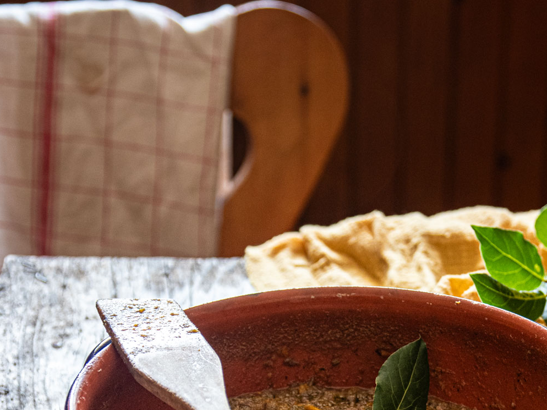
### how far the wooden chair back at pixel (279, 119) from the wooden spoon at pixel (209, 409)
73.0 centimeters.

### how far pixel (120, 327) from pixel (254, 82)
67.2 centimeters.

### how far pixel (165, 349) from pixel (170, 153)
71.3 centimeters.

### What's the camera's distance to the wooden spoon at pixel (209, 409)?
59.8 centimeters.

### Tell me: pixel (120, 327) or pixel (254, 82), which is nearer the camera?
Pixel (120, 327).

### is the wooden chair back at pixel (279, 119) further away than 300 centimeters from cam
Nope.

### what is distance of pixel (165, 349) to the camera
63.7 centimeters.

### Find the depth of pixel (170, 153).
131.4 centimeters.

